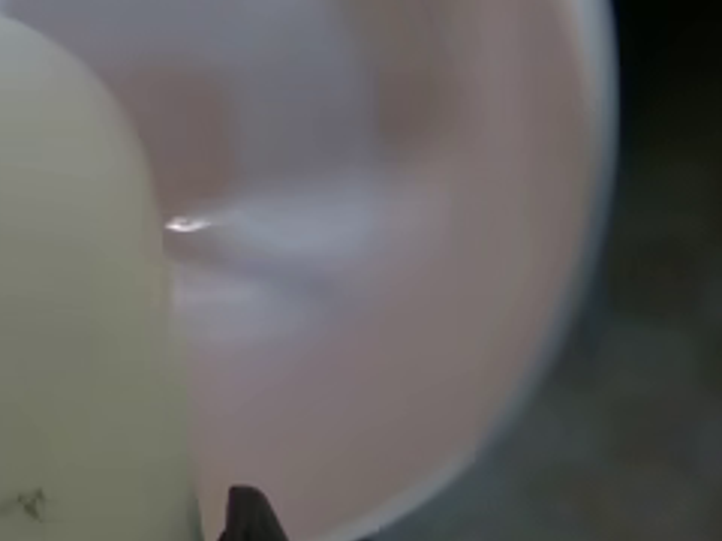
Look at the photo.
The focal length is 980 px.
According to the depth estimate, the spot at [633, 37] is 0.134 m from the camera.
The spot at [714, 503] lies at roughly 0.161 m from the camera.
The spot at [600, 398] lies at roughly 0.157 m from the camera.
